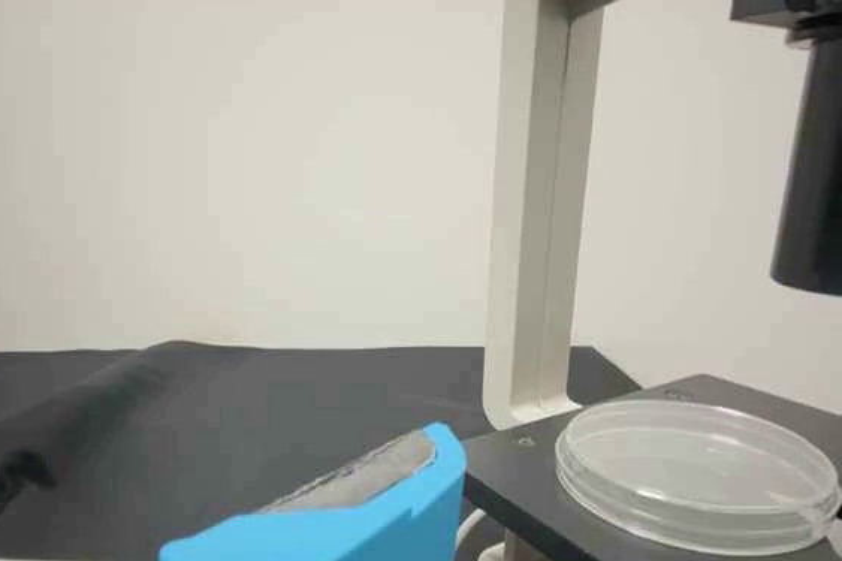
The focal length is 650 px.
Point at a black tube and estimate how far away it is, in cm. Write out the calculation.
Pixel: (806, 262)
Endpoints: (806, 80), (806, 289)
Span in pixels = 289 − 80 = 209 px
True span ≈ 6.2 cm
Depth = focal length × true span / span in pixels = 650 × 6.2 / 209 = 19.3 cm
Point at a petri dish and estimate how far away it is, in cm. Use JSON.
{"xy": [697, 477], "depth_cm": 23.0}
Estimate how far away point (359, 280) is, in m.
0.986
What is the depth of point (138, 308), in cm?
102.5
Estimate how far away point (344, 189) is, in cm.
94.5
